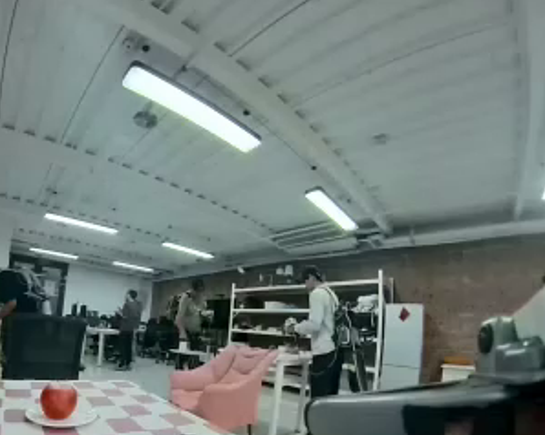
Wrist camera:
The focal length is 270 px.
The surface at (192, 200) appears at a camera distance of 3.91 metres.
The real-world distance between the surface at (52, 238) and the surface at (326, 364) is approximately 5.06 metres.
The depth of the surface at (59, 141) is 2.51 metres.
